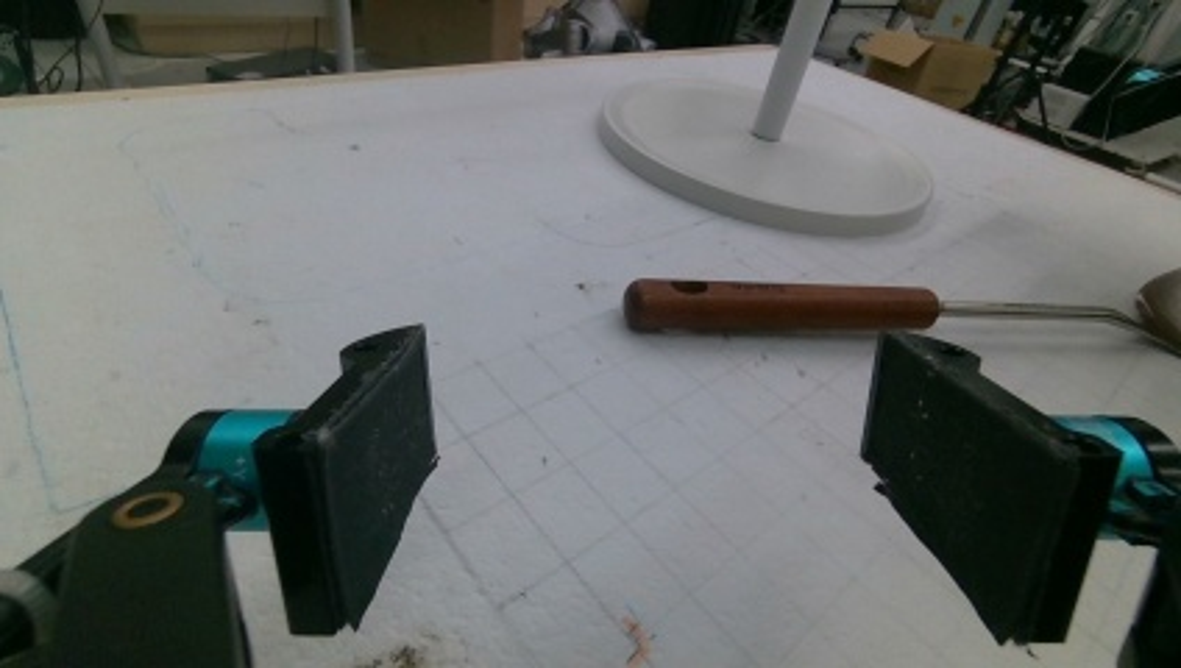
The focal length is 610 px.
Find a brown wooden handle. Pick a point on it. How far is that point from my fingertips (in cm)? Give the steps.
Where the fingertips would meet: at (642, 374), depth ≈ 11.4 cm
Brown wooden handle: at (667, 304), depth ≈ 21.9 cm
Forward = object depth - fingertip depth = 21.9 - 11.4 = 10.5 cm
Right of the fingertips ≈ 1.8 cm
Down from the fingertips ≈ -1.8 cm
Total distance = sqrt(forward^2 + right^2 + down^2) = sqrt(10.5^2 + 1.8^2 + (-1.8)^2) = 10.8 cm
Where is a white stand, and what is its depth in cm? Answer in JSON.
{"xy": [800, 173], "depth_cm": 34.3}
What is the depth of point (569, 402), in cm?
19.3
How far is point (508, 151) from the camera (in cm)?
33.5
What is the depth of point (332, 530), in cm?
6.7
